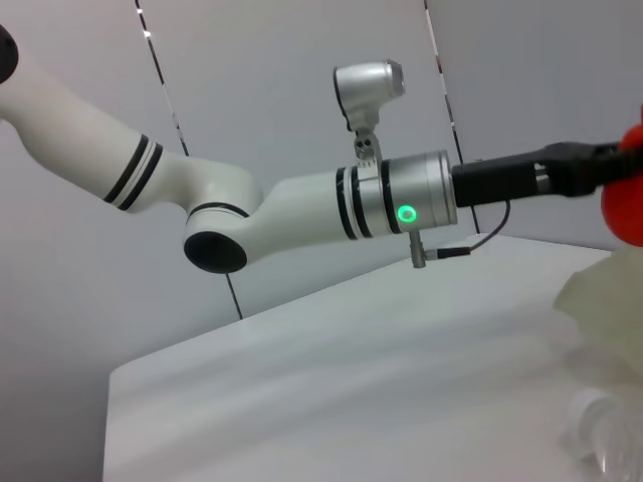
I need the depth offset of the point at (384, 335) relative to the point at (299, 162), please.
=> -9.0 inches
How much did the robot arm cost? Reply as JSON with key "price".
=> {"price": "can't tell from the photo"}
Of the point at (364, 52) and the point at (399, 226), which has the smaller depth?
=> the point at (399, 226)
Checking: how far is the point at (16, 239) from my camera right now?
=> 31.4 inches
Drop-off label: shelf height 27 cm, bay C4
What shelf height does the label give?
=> 27 cm
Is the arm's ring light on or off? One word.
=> On
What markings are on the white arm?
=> Black bands around it
